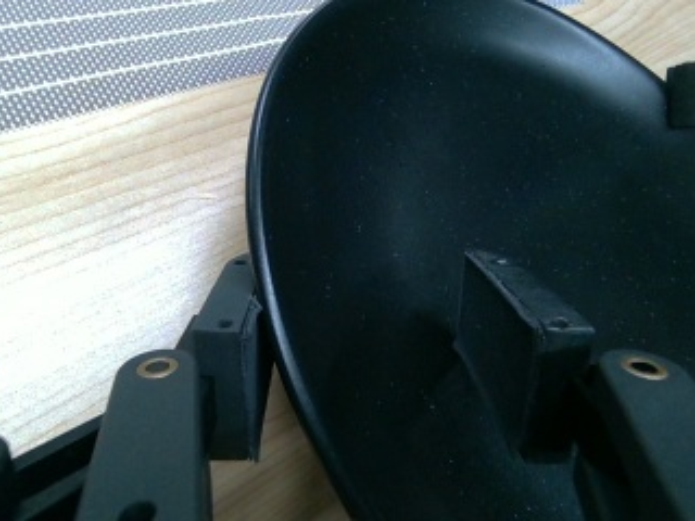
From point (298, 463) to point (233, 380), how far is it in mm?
63

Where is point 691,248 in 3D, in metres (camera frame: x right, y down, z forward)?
(0.130, -0.005, 0.182)

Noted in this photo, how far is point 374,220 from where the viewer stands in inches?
5.04

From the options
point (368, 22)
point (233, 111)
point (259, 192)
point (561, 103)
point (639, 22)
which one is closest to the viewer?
point (259, 192)

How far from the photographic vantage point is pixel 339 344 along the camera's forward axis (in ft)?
0.32

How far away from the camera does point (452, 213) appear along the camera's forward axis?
0.15 metres

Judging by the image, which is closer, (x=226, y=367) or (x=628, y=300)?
(x=226, y=367)

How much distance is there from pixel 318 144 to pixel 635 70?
148 millimetres

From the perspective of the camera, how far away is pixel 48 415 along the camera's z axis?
10.6 cm

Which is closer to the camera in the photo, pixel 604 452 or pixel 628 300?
pixel 604 452

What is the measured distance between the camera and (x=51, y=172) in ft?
0.42

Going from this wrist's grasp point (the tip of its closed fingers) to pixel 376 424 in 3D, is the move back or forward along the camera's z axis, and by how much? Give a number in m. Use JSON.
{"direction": "back", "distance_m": 0.018}

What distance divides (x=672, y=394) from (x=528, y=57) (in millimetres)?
156

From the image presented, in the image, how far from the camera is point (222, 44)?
0.17 metres

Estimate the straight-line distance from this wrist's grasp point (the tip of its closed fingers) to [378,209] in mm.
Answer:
28

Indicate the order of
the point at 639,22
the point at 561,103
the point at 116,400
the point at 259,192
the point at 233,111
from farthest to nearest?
the point at 639,22 > the point at 561,103 > the point at 233,111 > the point at 259,192 > the point at 116,400

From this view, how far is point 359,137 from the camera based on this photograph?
132 mm

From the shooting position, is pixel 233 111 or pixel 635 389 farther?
pixel 233 111

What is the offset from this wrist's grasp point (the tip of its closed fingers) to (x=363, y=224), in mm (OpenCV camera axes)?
(-1, -16, 11)

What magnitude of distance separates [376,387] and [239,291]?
3.8 cm

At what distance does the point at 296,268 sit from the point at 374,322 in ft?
0.08

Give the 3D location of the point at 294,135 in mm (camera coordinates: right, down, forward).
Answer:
(-12, -29, 107)

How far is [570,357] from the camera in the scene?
72 mm

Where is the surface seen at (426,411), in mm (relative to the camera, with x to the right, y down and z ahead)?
(17, 33, 103)

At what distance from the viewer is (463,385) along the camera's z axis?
113mm

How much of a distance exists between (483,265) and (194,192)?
0.303ft

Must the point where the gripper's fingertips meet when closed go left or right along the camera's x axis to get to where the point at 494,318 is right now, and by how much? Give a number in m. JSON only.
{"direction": "right", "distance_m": 0.021}
